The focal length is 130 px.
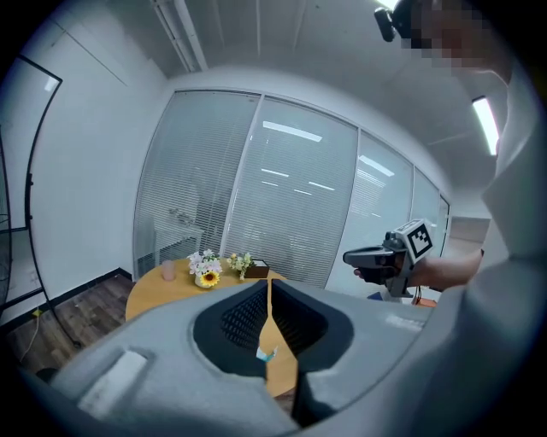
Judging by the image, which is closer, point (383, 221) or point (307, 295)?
point (307, 295)

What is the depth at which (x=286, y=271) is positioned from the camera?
4.057 ft

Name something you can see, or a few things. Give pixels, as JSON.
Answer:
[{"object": "pouch", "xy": [265, 356]}]

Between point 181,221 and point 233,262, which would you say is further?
point 181,221

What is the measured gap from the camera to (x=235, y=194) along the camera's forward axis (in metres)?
1.154

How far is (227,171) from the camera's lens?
1.155m

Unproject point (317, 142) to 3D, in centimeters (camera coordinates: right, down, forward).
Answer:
(46.6, -77.0, 118.6)

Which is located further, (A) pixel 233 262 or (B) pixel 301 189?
(B) pixel 301 189

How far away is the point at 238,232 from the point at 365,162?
160.2 centimetres

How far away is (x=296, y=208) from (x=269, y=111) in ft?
3.519

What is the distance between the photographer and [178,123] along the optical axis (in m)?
1.091

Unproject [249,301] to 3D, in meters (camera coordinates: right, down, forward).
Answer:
(-0.016, 0.060, 0.081)

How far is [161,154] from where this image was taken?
110.3 centimetres

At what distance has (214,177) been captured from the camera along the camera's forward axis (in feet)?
3.780

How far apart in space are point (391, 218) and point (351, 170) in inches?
32.50

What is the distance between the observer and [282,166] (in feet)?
3.868

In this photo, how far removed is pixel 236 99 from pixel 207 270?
5.488 feet

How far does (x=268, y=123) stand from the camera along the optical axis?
1.144 m
